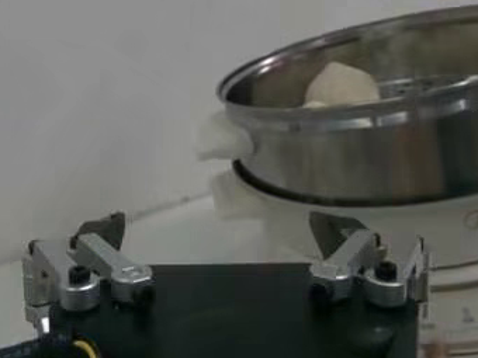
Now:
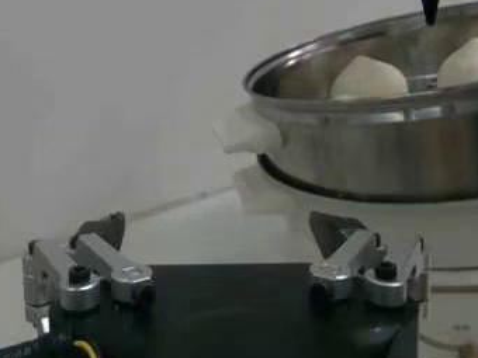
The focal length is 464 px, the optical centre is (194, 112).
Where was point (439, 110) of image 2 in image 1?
[404, 115]
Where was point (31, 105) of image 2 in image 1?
[11, 112]
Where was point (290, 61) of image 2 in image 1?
[263, 68]
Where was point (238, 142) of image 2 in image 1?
[214, 148]
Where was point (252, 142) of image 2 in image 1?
[226, 148]
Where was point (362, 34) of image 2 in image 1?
[335, 40]
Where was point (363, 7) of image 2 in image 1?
[339, 13]
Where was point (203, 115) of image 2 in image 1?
[183, 121]
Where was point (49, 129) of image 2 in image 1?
[30, 136]
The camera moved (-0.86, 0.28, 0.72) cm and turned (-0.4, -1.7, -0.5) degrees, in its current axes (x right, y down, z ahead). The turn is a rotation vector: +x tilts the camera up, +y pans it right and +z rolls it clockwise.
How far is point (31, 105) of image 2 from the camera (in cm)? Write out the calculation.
Match in image 1: (11, 112)
Lens distortion: small
Without the rotation = (11, 112) rotated by (0.4, 1.7, 0.5) degrees = (27, 107)
Parallax in x = 27 - 31 = -4 px, too small to triangulate
Depth ≈ 66.3 cm
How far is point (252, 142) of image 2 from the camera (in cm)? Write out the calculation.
Match in image 1: (226, 148)
Lens distortion: small
Without the rotation = (226, 148) rotated by (0.4, 1.7, 0.5) degrees = (240, 145)
Parallax in x = 240 - 252 = -12 px
Pixels from centre = 240 - 194 = 46 px
Depth = (focal length · move right - pixels from centre · move ahead) / parallax = (464 · (-0.86) - 46 · 0.72) / (-12) = (-399.04 - 33.12) / (-12) = -432.16 / (-12) = 36.0 cm
